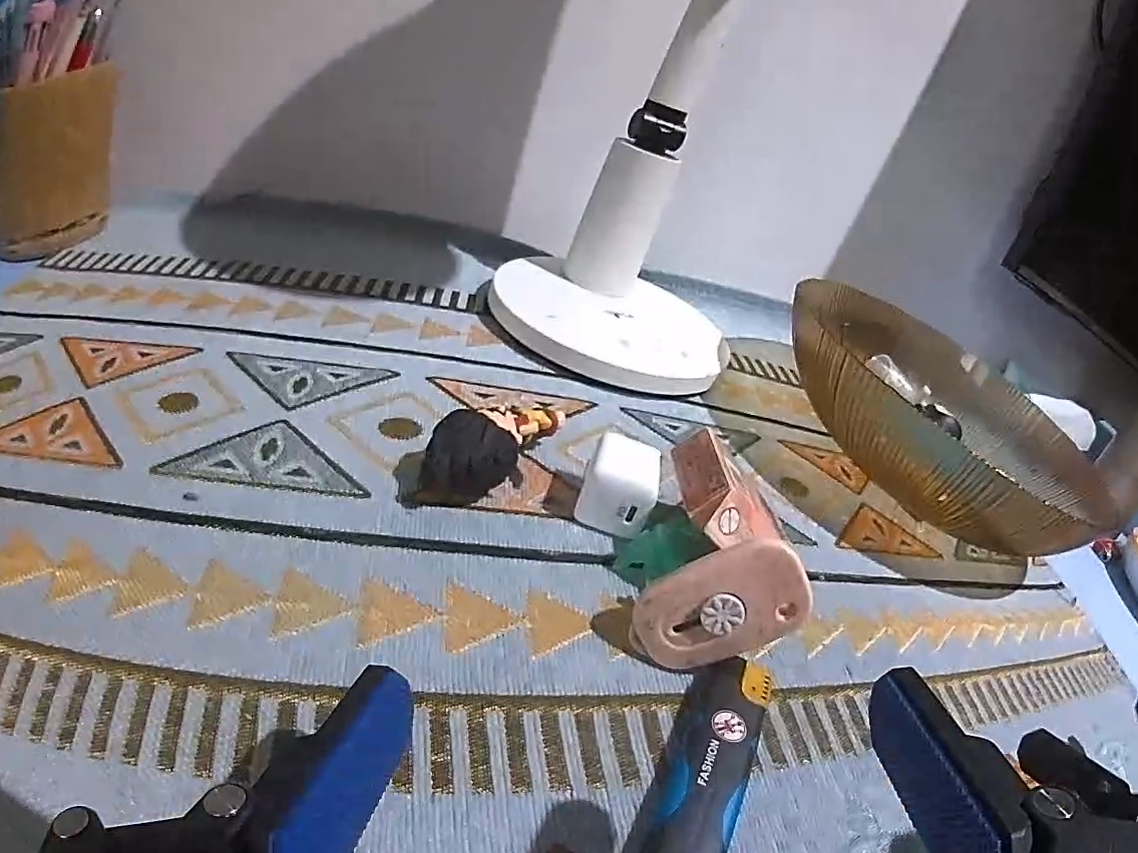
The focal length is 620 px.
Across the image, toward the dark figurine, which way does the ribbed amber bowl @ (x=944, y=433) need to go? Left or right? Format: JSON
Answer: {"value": "left"}
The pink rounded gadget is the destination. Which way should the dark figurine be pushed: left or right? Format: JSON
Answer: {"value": "right"}
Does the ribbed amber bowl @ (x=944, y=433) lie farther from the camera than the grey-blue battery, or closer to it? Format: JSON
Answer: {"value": "farther"}
